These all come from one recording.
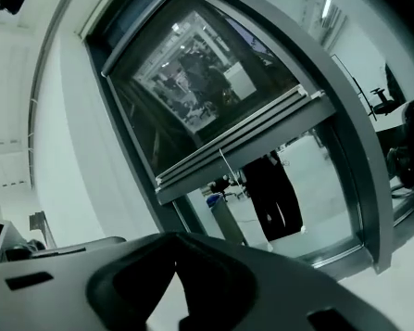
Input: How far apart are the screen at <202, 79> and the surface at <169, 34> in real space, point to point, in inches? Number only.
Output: 12
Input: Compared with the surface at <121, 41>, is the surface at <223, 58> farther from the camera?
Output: nope
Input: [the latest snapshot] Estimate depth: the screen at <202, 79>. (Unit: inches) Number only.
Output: 19
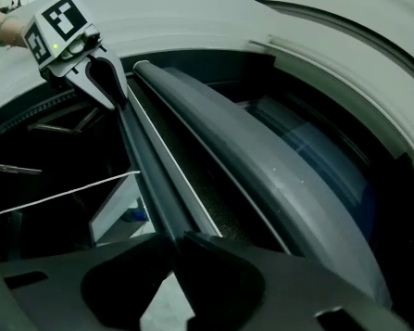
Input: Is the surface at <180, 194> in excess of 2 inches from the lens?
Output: yep
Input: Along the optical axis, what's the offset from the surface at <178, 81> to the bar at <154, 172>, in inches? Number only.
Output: -3
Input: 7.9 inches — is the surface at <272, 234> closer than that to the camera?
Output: yep
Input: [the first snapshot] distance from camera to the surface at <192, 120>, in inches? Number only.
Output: 20
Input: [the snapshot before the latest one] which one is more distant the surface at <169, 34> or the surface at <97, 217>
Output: surface at <169, 34>
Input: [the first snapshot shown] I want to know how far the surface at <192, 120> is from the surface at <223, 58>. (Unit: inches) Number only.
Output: 10
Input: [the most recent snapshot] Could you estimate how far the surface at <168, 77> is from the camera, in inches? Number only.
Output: 8
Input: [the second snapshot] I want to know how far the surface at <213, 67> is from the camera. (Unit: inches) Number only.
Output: 19
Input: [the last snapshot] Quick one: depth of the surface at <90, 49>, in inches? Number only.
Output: 5
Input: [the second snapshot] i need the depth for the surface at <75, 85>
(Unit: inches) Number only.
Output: 5
